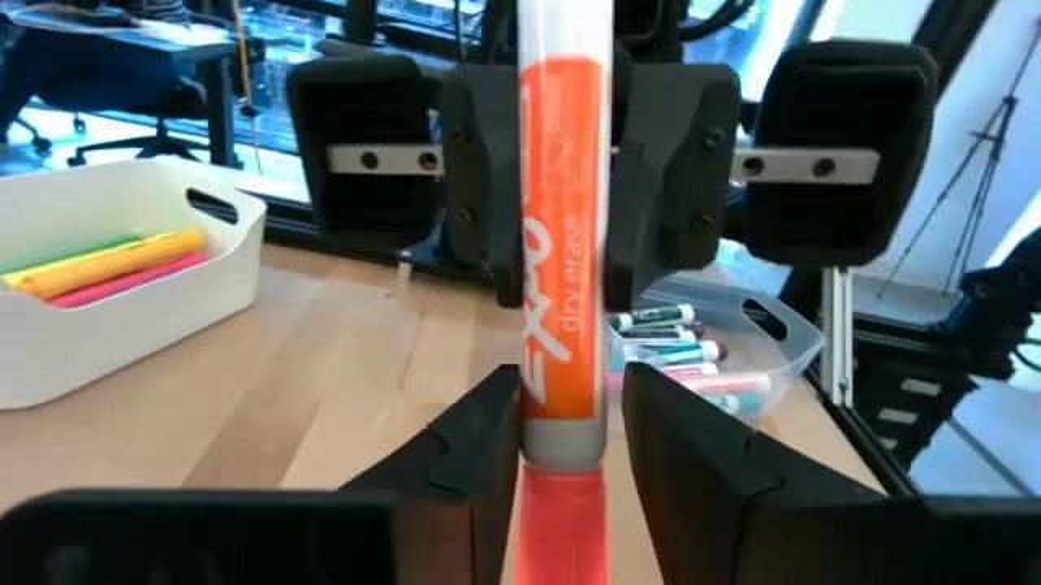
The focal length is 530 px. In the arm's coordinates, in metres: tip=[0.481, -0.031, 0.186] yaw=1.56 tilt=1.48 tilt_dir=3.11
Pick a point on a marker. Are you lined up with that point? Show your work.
Marker: pixel (565, 51)
Going straight down, the gripper lands at: (574, 389)
Gap right in the image ≈ -0.017 m
Gap up in the image ≈ 0.010 m
Image right, in the arm's axes = (cos(yaw), sin(yaw)) = (cos(1.56), sin(1.56)) = (0.011, 1.000)
Image up, in the arm's axes = (-sin(yaw), cos(yaw)) = (-1.000, 0.011)
Move = gap right × image right + gap up × image up = -0.017 × (0.011, 1.000) + 0.010 × (-1.000, 0.011) = (-0.010, -0.017) m
Goal = tip + move = (0.481, -0.031) + (-0.010, -0.017) = (0.471, -0.048) m
Distance to move = √((-0.010)² + (-0.017)²) = 0.01972 m
Lined up (within 0.02 m)? 0.01972 < 0.02, so yes
